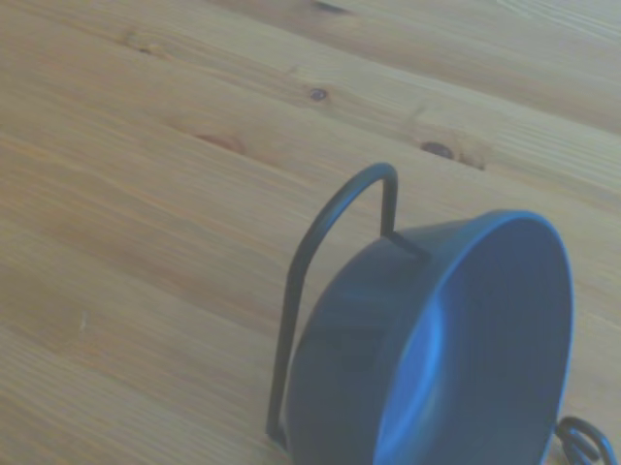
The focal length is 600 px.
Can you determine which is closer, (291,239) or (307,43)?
(291,239)

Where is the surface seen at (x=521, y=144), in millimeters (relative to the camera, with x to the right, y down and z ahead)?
(119, -51, 336)

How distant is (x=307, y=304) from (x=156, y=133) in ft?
0.45

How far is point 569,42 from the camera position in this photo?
380 mm

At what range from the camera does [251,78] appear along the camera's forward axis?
1.189 feet

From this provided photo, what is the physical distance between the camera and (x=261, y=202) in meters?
0.31

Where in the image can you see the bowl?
(437, 349)

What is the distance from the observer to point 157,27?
38.5 cm

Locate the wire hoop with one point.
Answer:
[325,271]

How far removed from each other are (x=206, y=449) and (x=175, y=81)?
0.710ft

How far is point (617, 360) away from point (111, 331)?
22.9cm

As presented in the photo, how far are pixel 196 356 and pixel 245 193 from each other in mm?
92

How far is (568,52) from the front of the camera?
1.232 feet

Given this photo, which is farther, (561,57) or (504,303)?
(561,57)

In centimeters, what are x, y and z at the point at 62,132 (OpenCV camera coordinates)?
(-13.8, -5.8, 33.8)

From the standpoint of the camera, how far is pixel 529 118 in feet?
1.13

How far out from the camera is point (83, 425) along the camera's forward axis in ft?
0.83

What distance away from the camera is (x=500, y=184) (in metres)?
0.32
